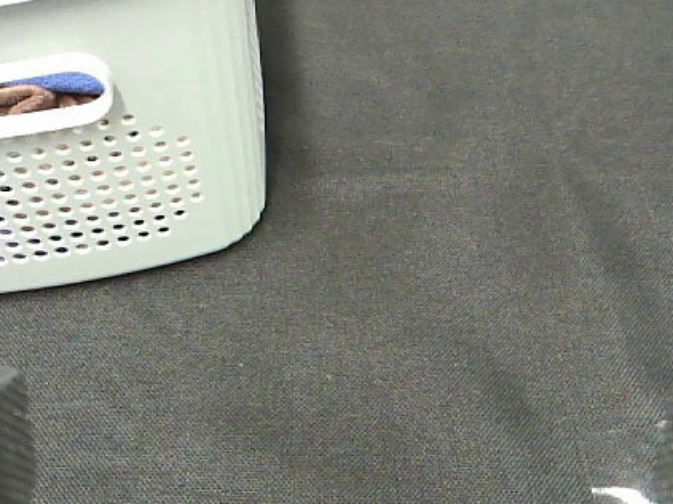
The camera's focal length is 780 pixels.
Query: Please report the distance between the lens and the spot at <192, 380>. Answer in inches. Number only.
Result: 15.8
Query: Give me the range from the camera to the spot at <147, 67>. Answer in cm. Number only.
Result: 32.7
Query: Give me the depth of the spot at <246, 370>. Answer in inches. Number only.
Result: 15.9
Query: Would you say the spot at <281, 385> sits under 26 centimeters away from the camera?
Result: No
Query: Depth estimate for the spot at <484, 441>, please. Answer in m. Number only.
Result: 0.378
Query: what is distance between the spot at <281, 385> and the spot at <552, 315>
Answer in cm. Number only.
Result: 14.8
